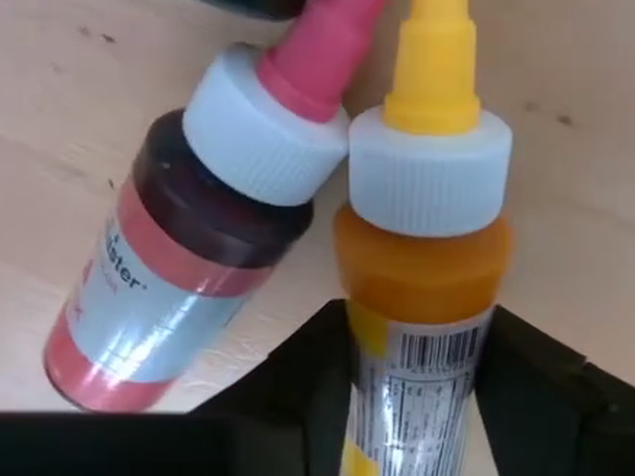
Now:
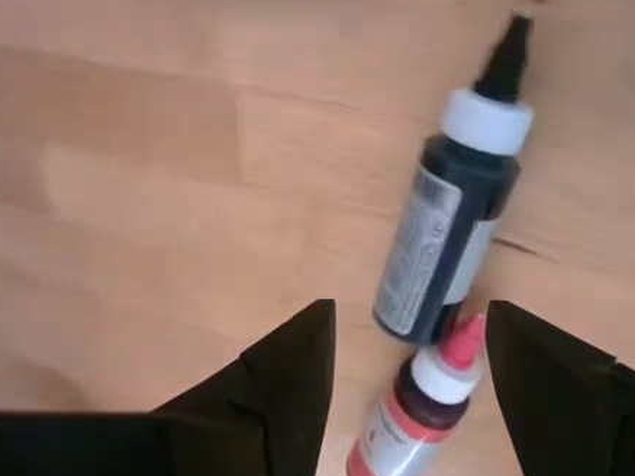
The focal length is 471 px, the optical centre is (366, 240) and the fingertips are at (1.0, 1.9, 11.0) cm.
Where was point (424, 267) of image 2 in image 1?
out of view
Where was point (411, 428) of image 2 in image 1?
[171, 260]
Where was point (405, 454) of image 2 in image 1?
[156, 317]
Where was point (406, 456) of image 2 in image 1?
[161, 321]
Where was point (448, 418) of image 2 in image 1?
[267, 239]
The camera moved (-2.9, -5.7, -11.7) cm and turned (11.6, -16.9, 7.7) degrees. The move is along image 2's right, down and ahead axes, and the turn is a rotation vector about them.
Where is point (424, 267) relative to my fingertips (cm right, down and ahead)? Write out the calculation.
Match in image 1: out of view, so can't triangulate
Depth ≈ 16.8 cm
Right of the camera = (x − centre x) × depth / focal length = (424 − 366) × 16.8 / 471 = 2.1 cm
Down from the camera = (y − centre y) × depth / focal length = (267 − 240) × 16.8 / 471 = 1.0 cm
Offset = (right, down, depth) − fingertips = (2.1, 1.0, 16.8) − (1.0, 1.9, 11.0) = (1.1, -0.9, 5.8) cm
Between the fingers? no
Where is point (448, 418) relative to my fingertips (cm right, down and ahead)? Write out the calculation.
Match in image 1: (267, 239)
Lens distortion: small
Corrected for the turn = (267, 239) rotated by (-11.6, 16.9, -7.7) degrees = (414, 339)
Disparity in y = 339 − 418 = -79 px
Pixels from centre = 339 − 240 = 99 px
Depth = (focal length × move down − pixels from centre × move ahead) / disparity = (471 × (-5.7) − 99 × (-11.7)) / (-79) = (-2684.7 − (-1158.3)) / (-79) = -1526.4 / (-79) = 19.3 cm
Right of the camera = (x − centre x) × depth / focal length = (448 − 366) × 19.3 / 471 = 3.4 cm
Down from the camera = (y − centre y) × depth / focal length = (418 − 240) × 19.3 / 471 = 7.3 cm
Offset = (right, down, depth) − fingertips = (3.4, 7.3, 19.3) − (1.0, 1.9, 11.0) = (2.4, 5.4, 8.3) cm
Between the fingers? no
